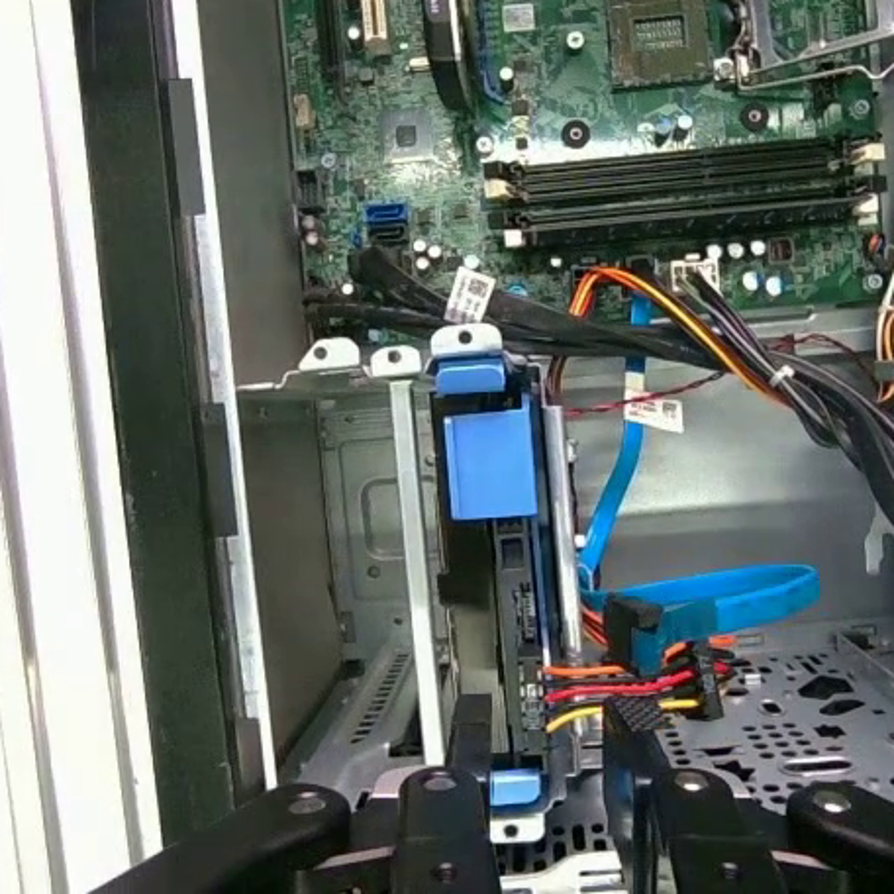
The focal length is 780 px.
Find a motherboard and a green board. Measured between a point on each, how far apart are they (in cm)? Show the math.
Motherboard: at (526, 118), depth ≈ 32.7 cm
Green board: at (538, 0), depth ≈ 32.5 cm
Offset across the image ≈ 5.0 cm
Depth offset = 32.7 − 32.5 = 0.2 cm
Distance = √(offset across the image² + depth offset²) = √(5.0² + 0.2²) = 5.0 cm
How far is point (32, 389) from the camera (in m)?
0.359
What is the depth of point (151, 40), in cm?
17.5
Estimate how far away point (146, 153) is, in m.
0.176
